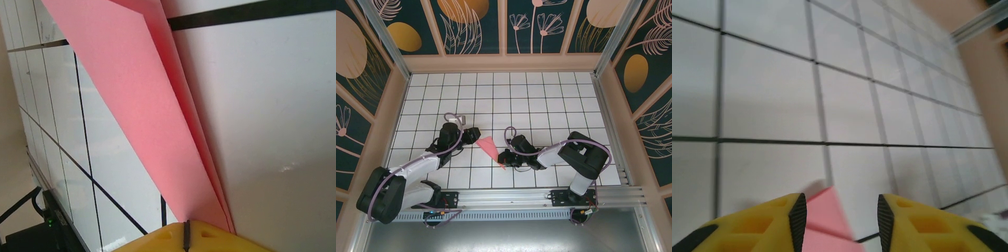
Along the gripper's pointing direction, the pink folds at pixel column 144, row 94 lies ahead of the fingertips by 2.1 cm.
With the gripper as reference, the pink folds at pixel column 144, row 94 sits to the left.
